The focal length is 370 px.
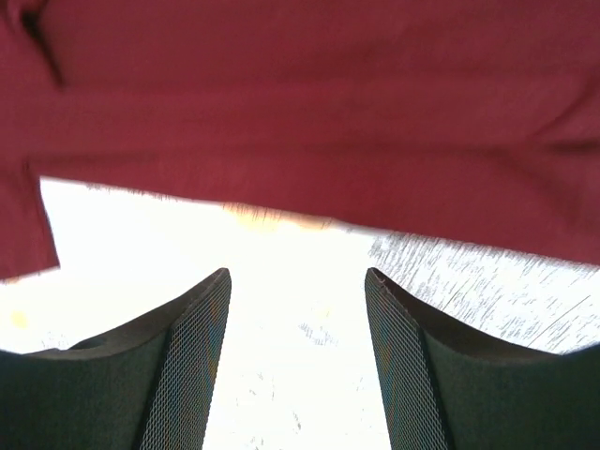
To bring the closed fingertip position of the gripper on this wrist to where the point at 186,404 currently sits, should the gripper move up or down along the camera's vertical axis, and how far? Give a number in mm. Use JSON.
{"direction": "down", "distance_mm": 26}

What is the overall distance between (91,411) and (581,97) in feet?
0.73

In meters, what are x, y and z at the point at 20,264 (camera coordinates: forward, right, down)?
(0.308, -0.237, 0.030)

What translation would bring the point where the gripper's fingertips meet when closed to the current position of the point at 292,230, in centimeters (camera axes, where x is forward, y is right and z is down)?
(8.4, -0.4, -1.9)

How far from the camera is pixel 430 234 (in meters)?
0.21

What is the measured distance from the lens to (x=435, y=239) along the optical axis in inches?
8.31

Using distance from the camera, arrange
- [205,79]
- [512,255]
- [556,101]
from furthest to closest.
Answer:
[205,79]
[512,255]
[556,101]

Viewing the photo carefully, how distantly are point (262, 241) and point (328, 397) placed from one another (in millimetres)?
118

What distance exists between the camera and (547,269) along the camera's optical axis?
197 millimetres

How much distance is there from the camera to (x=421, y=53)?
0.19 metres

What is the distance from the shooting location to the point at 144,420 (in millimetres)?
70

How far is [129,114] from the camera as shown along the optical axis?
0.24 m

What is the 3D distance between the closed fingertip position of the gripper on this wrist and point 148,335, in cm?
7.6

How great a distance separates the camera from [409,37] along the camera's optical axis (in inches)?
7.43

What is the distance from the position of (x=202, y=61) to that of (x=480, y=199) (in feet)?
0.59

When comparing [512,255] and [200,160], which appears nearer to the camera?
[512,255]

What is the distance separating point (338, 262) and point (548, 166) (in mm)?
124

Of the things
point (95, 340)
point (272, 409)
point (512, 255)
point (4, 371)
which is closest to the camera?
point (4, 371)

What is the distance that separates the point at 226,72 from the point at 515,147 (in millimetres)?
167

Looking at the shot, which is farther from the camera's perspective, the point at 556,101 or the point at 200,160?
the point at 200,160

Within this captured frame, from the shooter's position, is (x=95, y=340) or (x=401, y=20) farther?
(x=401, y=20)

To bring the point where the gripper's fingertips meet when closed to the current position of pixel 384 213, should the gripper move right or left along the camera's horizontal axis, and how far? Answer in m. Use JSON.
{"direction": "right", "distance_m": 0.050}

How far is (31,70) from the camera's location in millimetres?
256

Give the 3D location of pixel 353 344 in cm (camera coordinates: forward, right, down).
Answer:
(24.0, 3.5, 7.5)

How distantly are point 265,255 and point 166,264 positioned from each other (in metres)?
0.08

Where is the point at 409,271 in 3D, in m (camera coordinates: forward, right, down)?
(0.219, 0.065, 0.025)

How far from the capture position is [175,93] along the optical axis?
233 mm
